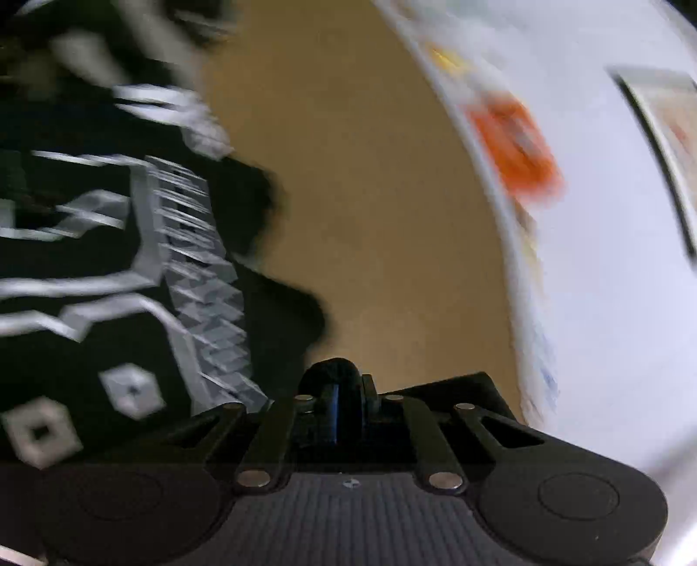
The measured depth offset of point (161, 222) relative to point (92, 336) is 12.9 cm.
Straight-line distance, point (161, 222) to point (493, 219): 45.3 cm.
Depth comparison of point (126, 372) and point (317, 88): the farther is point (317, 88).
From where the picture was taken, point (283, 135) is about 47.0 cm away.
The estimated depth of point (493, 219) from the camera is 44.6 cm.
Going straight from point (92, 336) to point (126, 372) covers 4.3 cm.
